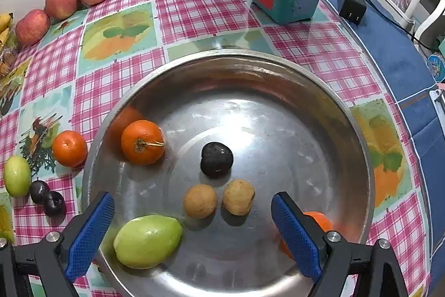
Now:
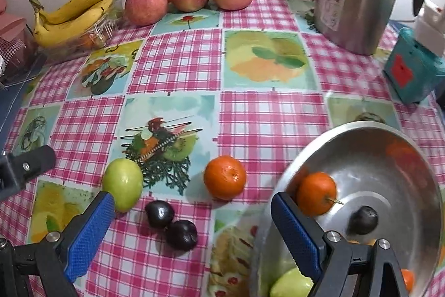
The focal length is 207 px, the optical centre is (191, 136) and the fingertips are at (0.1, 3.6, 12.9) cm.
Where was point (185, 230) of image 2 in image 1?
[50, 199]
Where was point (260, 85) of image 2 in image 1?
[105, 62]
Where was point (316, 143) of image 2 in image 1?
[129, 94]
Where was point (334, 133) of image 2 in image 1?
[148, 77]
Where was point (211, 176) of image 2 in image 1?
[54, 150]
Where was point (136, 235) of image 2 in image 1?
[35, 215]
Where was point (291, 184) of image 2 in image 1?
[107, 138]
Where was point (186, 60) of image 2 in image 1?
[55, 63]
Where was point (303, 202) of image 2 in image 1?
[125, 152]
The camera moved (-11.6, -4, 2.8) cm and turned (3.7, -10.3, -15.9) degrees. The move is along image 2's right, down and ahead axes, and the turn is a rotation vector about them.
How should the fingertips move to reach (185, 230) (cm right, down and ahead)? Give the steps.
Same point in image 1: (50, 199)
Lens distortion: too large to triangulate
Depth by eye: about 15.3 cm
Right of the camera: about -0.5 cm
Down from the camera: about 7.5 cm
Offset = (right, down, depth) - fingertips = (-0.5, 7.5, 15.3) - (0.1, 3.6, 12.9) = (-0.6, 3.9, 2.4) cm
Between the fingers? no
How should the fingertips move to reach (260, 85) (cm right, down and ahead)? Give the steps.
Same point in image 1: (105, 62)
Lens distortion: too large to triangulate
Depth by eye: about 22.1 cm
Right of the camera: about 7.9 cm
Down from the camera: about -5.8 cm
Offset = (right, down, depth) - fingertips = (7.9, -5.8, 22.1) - (0.1, 3.6, 12.9) = (7.8, -9.4, 9.2) cm
Between the fingers? no
